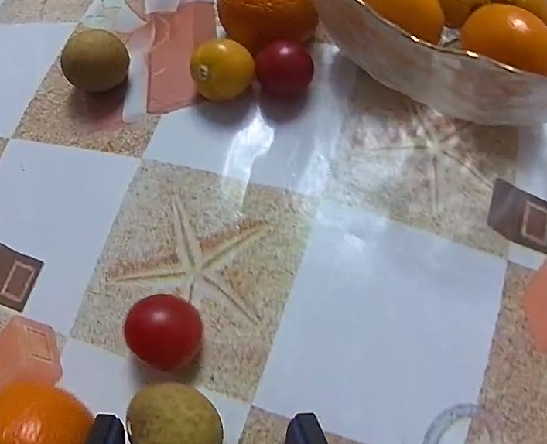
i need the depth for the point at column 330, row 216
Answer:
14.7 cm
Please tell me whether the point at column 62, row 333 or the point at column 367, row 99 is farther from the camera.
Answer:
the point at column 367, row 99
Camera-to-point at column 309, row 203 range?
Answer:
15.0 cm
